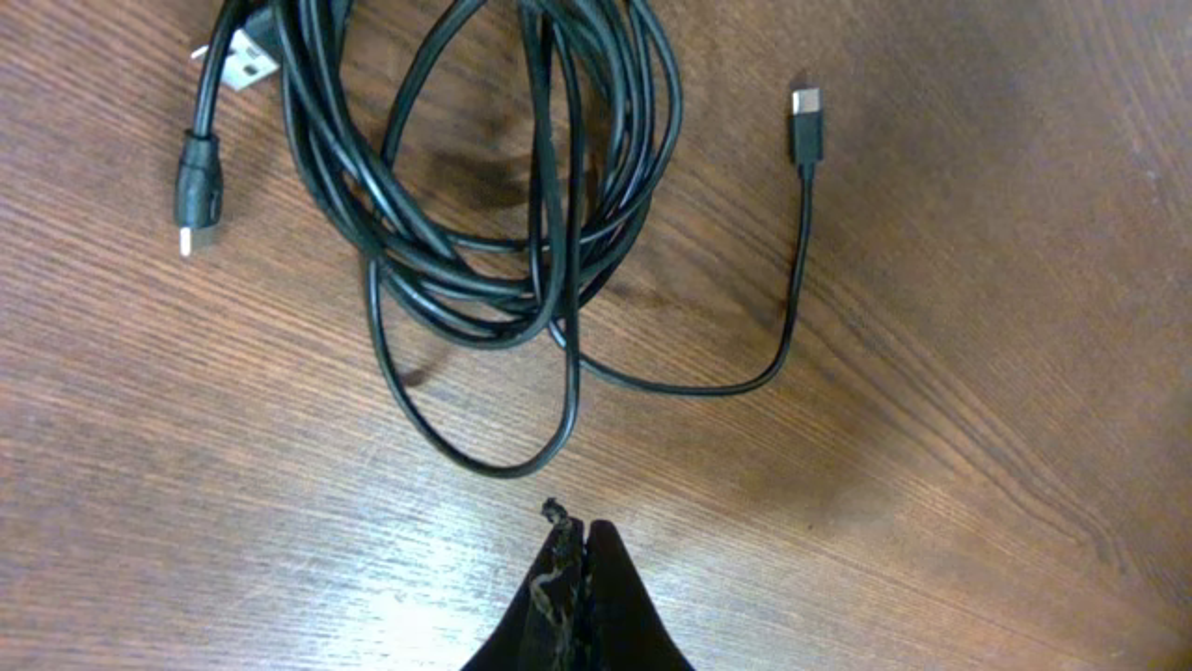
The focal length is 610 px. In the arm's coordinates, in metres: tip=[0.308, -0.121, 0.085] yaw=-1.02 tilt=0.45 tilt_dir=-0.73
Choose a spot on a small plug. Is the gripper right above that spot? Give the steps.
Small plug: at (200, 176)
Going straight down, the gripper lands at: (457, 351)
Offset right in the image ≈ -0.055 m
Offset up in the image ≈ 0.052 m
Image right, in the arm's axes = (cos(yaw), sin(yaw)) = (cos(-1.02), sin(-1.02)) = (0.523, -0.852)
Image up, in the arm's axes = (-sin(yaw), cos(yaw)) = (0.852, 0.523)
Move = offset right × image right + offset up × image up = -0.055 × (0.523, -0.852) + 0.052 × (0.852, 0.523) = (0.016, 0.074) m
New position = tip + move = (0.308, -0.121) + (0.016, 0.074) = (0.324, -0.047) m
Length of the move = √(0.016² + 0.074²) = 0.076 m
Lined up (within 0.02 m)? 0.076 ≥ 0.02, so no
